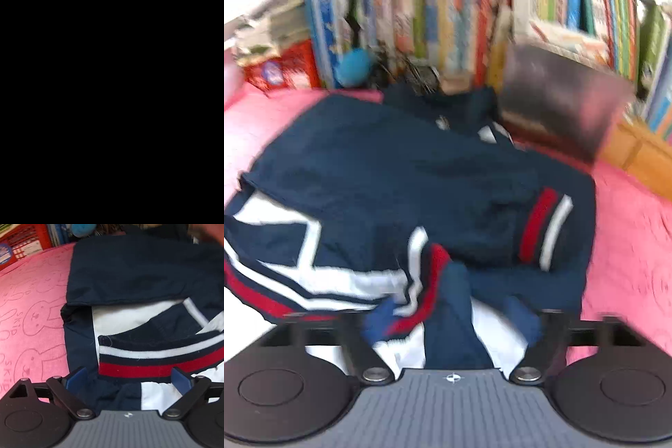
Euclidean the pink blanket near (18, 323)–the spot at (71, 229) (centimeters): 30.1
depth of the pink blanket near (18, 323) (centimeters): 21.7
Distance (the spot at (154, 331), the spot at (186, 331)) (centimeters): 4.2
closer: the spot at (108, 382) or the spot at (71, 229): spot at (108, 382)
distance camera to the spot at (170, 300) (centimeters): 20.0
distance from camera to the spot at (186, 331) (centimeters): 17.3
